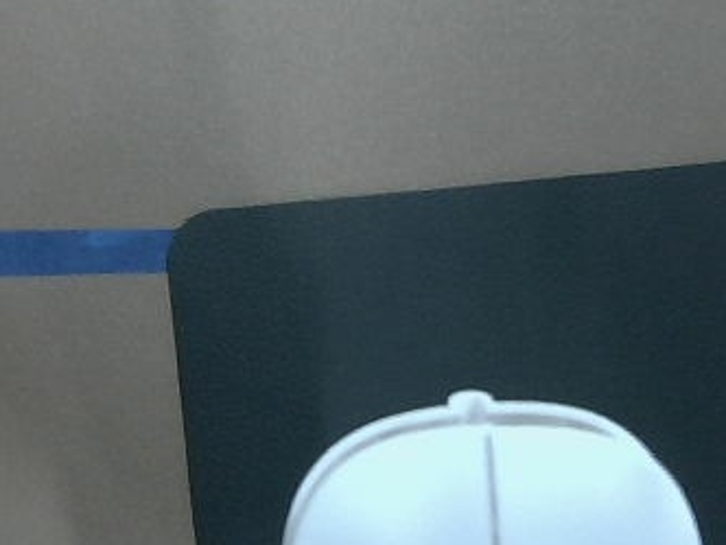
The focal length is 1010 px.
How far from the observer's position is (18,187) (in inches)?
8.95

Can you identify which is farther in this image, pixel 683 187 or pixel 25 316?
pixel 683 187

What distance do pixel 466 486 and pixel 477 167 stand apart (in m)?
0.101

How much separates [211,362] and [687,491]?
0.428ft

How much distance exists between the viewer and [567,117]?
0.261 meters

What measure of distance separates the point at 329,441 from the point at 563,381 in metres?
0.062

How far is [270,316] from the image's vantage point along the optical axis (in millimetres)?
241

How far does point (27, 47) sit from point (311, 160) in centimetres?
6.8

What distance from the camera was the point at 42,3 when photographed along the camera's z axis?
0.751ft

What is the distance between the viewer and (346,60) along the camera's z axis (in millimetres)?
246

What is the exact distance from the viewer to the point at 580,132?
0.262 m

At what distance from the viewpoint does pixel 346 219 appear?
0.246 metres

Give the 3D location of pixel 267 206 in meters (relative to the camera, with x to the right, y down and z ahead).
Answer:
(-0.022, -0.016, 0.241)

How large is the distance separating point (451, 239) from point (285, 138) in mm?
48

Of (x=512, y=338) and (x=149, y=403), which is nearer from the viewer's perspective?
(x=149, y=403)

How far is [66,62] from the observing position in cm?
23.0

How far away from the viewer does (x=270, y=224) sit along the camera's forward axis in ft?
0.790

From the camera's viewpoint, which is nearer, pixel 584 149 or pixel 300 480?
pixel 300 480

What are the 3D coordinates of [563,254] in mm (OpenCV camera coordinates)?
(52, -5, 260)

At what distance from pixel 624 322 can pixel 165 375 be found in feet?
0.385

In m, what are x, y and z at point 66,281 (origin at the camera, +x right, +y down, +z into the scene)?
(-0.066, 0.002, 0.230)
